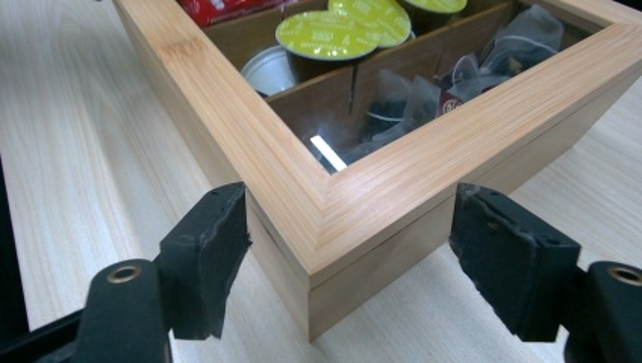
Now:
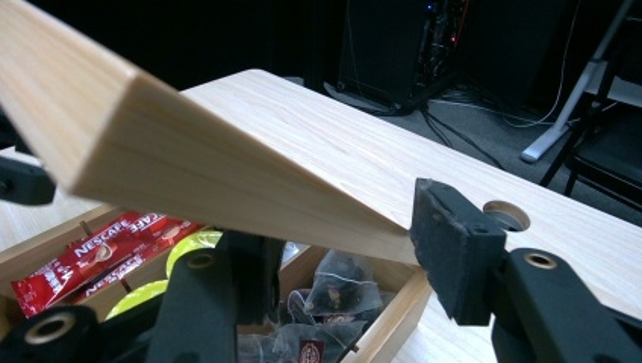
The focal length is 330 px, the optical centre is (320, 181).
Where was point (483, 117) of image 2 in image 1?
hidden
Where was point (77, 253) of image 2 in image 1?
out of view
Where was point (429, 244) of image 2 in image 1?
on the gripper
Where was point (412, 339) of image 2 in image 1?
[565, 157]
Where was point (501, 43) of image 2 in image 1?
out of view
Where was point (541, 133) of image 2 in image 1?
out of view
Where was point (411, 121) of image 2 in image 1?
hidden
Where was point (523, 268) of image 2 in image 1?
on the gripper
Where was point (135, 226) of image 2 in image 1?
out of view
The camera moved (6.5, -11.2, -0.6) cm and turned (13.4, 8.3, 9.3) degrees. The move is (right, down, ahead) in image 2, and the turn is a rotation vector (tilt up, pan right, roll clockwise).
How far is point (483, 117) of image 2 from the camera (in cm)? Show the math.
Same point in image 1: hidden, so can't triangulate
Estimated depth: about 191.3 cm
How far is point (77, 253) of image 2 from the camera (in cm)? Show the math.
Same point in image 1: out of view, so can't triangulate
Estimated depth: about 23.4 cm
